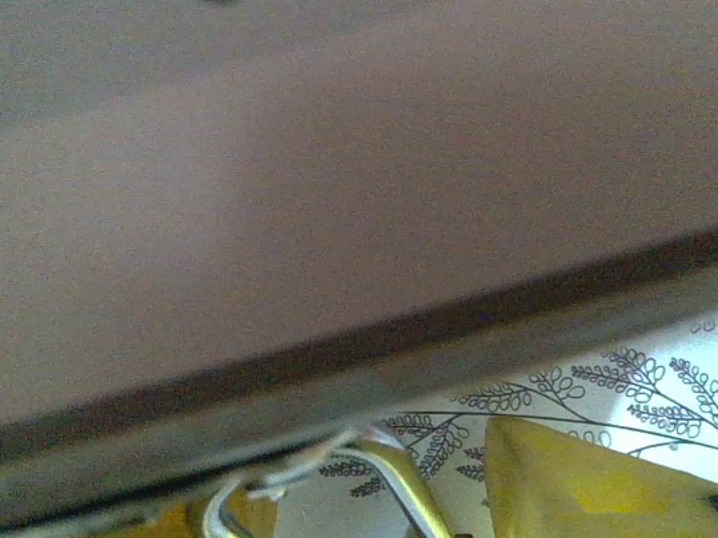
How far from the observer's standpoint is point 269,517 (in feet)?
0.280

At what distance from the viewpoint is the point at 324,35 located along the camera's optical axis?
0.075 metres

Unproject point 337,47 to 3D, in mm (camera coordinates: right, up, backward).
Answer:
(-3, 32, -75)

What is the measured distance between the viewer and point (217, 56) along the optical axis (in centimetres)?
7.4

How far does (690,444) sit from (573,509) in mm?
56

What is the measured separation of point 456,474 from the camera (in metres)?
0.102

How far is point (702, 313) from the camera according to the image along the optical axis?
10.4 centimetres

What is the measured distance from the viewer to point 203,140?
2.88 inches

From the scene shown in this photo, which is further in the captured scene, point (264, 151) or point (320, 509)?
point (320, 509)

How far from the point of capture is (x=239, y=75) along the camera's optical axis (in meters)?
0.074

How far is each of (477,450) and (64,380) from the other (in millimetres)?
73

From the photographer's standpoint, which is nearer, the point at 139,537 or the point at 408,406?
the point at 139,537

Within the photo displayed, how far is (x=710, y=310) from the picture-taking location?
0.342 ft

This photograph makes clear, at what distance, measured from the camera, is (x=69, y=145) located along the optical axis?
7.1 centimetres

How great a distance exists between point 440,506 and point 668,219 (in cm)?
6.7

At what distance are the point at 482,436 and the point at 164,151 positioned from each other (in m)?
0.078

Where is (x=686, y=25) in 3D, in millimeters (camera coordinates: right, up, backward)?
(51, 38, -78)

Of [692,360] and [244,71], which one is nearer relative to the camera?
[244,71]

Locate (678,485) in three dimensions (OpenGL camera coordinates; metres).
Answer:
(0.041, -0.028, -0.066)

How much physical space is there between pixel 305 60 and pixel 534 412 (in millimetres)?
78

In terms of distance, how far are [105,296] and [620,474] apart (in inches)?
2.92
